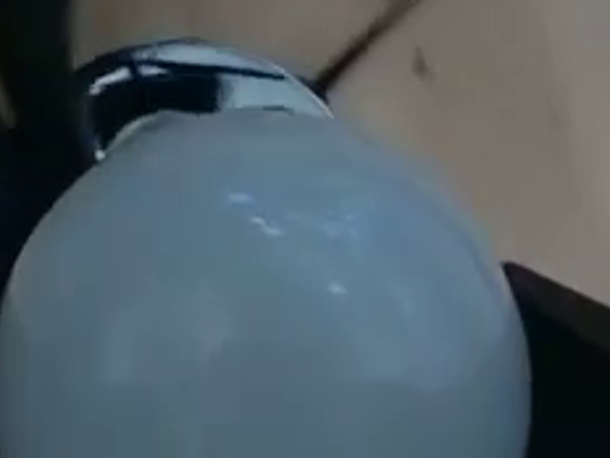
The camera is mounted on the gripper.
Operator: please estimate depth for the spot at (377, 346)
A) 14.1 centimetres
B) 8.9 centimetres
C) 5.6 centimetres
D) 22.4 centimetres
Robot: B
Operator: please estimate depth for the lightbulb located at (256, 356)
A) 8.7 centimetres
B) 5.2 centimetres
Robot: A
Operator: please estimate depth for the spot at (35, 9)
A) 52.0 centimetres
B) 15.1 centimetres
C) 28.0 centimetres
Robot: B
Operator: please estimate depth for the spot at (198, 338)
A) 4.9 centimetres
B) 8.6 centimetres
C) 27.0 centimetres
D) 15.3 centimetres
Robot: B
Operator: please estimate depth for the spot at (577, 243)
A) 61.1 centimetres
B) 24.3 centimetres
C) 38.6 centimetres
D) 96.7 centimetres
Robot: B
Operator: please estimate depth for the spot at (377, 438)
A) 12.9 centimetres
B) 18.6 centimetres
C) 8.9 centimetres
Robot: C
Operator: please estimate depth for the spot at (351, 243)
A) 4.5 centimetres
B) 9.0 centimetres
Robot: B
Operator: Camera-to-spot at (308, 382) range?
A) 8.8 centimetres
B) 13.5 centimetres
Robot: A
